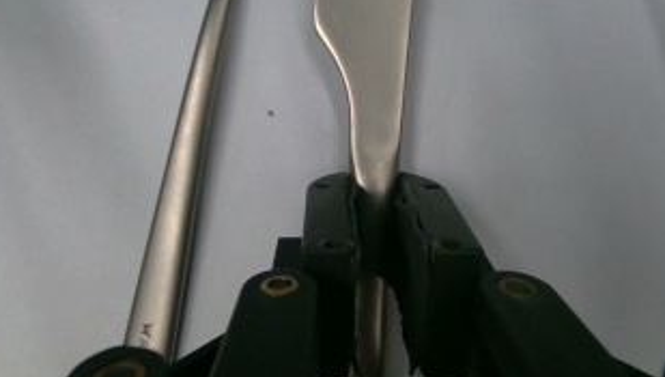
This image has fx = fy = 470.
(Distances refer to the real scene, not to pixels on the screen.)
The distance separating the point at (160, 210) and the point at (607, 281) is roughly 10.8 centimeters.
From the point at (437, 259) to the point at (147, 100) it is 8.1 centimeters.
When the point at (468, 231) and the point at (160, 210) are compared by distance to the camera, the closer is the point at (468, 231).
